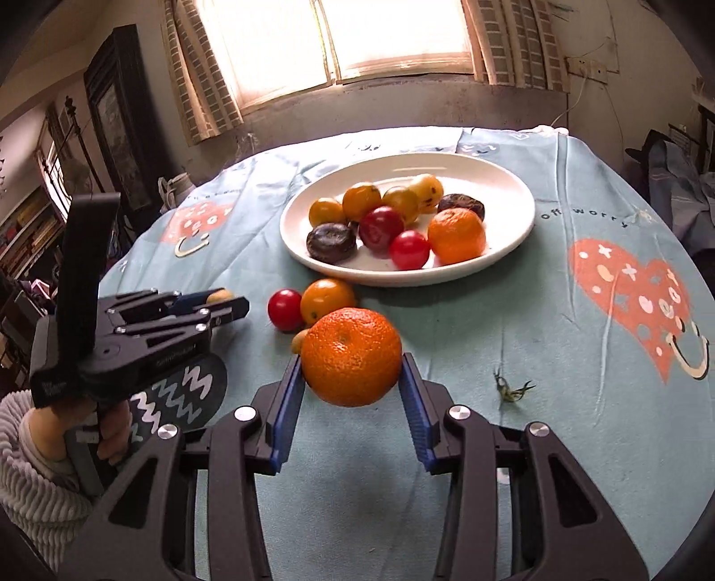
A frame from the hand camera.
Query: What's the distance from my viewpoint to the surface at x=366, y=369?
Result: about 10.1 cm
Query: Report the depth value at the large orange @ x=351, y=356.
Result: about 10.3 cm
Query: Does the gap between the lens and the surface at x=272, y=199 exceed 70 cm?
Result: no
